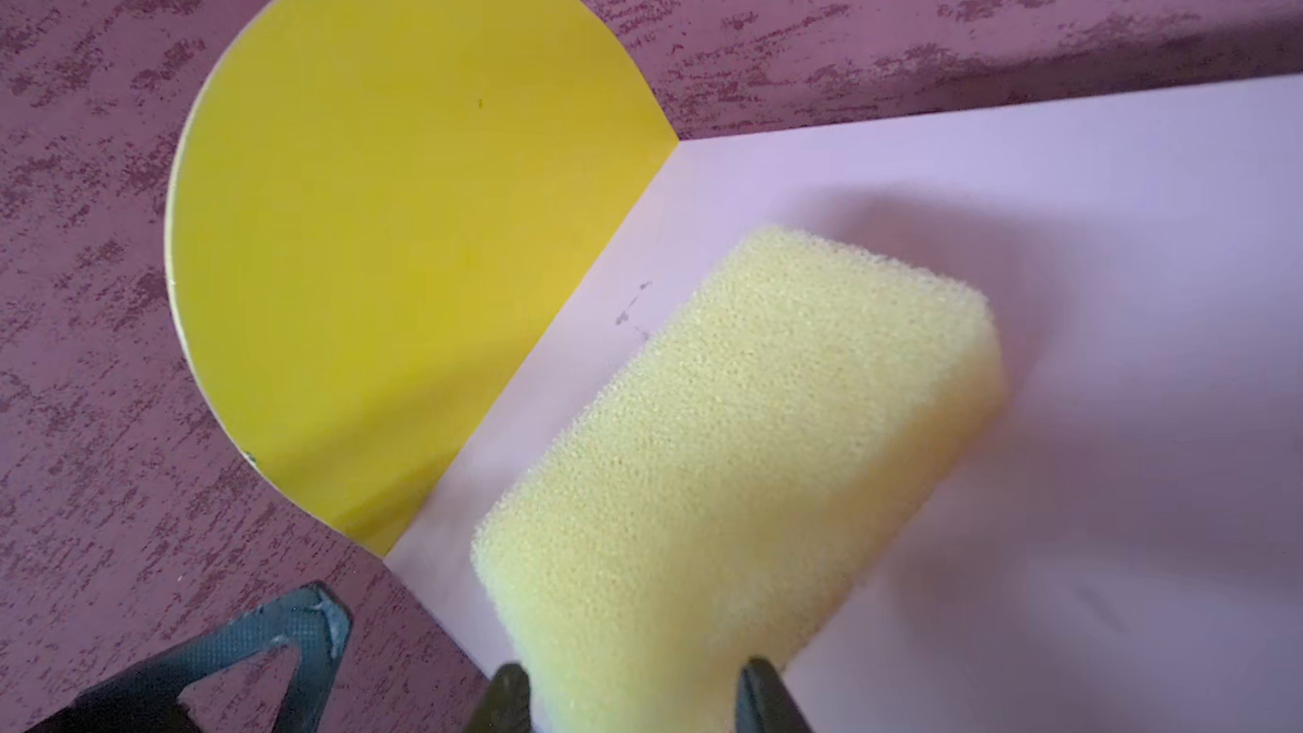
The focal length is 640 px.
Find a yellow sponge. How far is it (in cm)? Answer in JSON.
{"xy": [737, 493], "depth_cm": 12.6}
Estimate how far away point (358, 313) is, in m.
0.206
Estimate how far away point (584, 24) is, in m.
0.248
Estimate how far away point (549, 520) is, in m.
0.149
